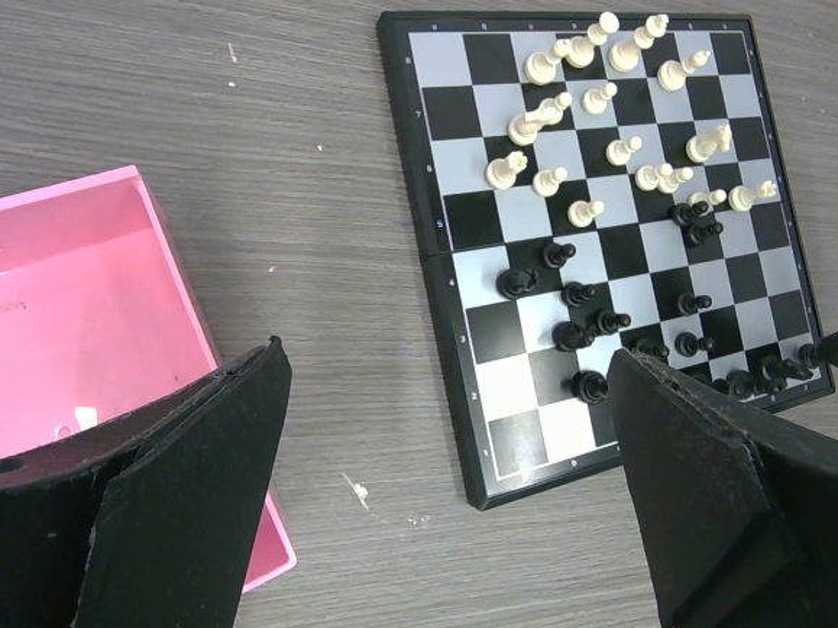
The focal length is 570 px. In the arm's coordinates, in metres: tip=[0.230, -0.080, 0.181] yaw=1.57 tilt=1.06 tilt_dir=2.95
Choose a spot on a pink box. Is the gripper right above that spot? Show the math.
Pink box: pixel (104, 334)
Spot straight below the gripper: (352, 373)
Error right in the picture ≈ -0.117 m
Error up in the picture ≈ 0.017 m
Picture right, in the arm's axes = (cos(yaw), sin(yaw)) = (cos(1.57), sin(1.57)) = (0.001, 1.000)
Picture up, in the arm's axes = (-sin(yaw), cos(yaw)) = (-1.000, 0.001)
Move = error right × picture right + error up × picture up = -0.117 × (0.001, 1.000) + 0.017 × (-1.000, 0.001) = (-0.017, -0.117) m
Target = tip + move = (0.230, -0.080) + (-0.017, -0.117) = (0.213, -0.197) m
Distance to move = √((-0.017)² + (-0.117)²) = 0.118 m
Lined up (within 0.02 m)? 0.118 ≥ 0.02, so no
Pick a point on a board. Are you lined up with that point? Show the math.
Board: pixel (528, 439)
Spot straight below the gripper: (352, 373)
Error right in the picture ≈ 0.097 m
Error up in the picture ≈ -0.037 m
Picture right, in the arm's axes = (cos(yaw), sin(yaw)) = (cos(1.57), sin(1.57)) = (0.001, 1.000)
Picture up, in the arm's axes = (-sin(yaw), cos(yaw)) = (-1.000, 0.001)
Move = error right × picture right + error up × picture up = 0.097 × (0.001, 1.000) + (-0.037) × (-1.000, 0.001) = (0.037, 0.097) m
Target = tip + move = (0.230, -0.080) + (0.037, 0.097) = (0.267, 0.017) m
Distance to move = √(0.037² + 0.097²) = 0.104 m
Lined up (within 0.02 m)? 0.104 ≥ 0.02, so no
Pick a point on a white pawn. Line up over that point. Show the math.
White pawn: pixel (673, 73)
Spot straight below the gripper: (352, 373)
Error right in the picture ≈ 0.200 m
Error up in the picture ≈ 0.196 m
Picture right, in the arm's axes = (cos(yaw), sin(yaw)) = (cos(1.57), sin(1.57)) = (0.001, 1.000)
Picture up, in the arm's axes = (-sin(yaw), cos(yaw)) = (-1.000, 0.001)
Move = error right × picture right + error up × picture up = 0.200 × (0.001, 1.000) + 0.196 × (-1.000, 0.001) = (-0.196, 0.200) m
Target = tip + move = (0.230, -0.080) + (-0.196, 0.200) = (0.034, 0.120) m
Distance to move = √((-0.196)² + 0.200²) = 0.280 m
Already lined up (within 0.02 m)? 0.280 ≥ 0.02, so no
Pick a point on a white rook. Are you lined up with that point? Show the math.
White rook: pixel (581, 55)
Spot straight below the gripper: (352, 373)
Error right in the picture ≈ 0.131 m
Error up in the picture ≈ 0.195 m
Picture right, in the arm's axes = (cos(yaw), sin(yaw)) = (cos(1.57), sin(1.57)) = (0.001, 1.000)
Picture up, in the arm's axes = (-sin(yaw), cos(yaw)) = (-1.000, 0.001)
Move = error right × picture right + error up × picture up = 0.131 × (0.001, 1.000) + 0.195 × (-1.000, 0.001) = (-0.195, 0.131) m
Target = tip + move = (0.230, -0.080) + (-0.195, 0.131) = (0.035, 0.051) m
Distance to move = √((-0.195)² + 0.131²) = 0.235 m
Lined up (within 0.02 m)? 0.235 ≥ 0.02, so no
